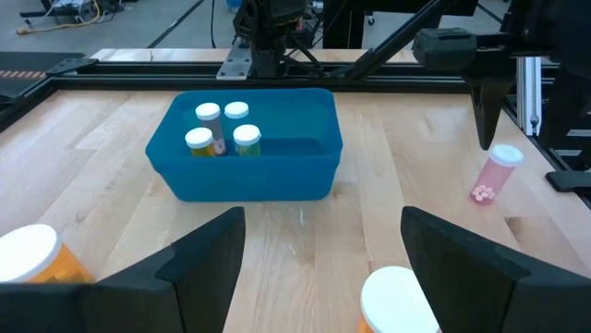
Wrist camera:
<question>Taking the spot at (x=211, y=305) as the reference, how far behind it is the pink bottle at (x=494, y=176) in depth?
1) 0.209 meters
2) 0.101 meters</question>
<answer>1) 0.209 meters</answer>
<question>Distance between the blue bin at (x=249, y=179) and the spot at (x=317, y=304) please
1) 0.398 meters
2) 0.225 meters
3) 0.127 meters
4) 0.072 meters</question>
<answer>3) 0.127 meters</answer>
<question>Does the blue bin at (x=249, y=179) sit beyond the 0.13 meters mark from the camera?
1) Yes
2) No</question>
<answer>1) Yes</answer>
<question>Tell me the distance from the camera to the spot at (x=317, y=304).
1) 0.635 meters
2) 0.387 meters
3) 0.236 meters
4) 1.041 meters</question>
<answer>3) 0.236 meters</answer>
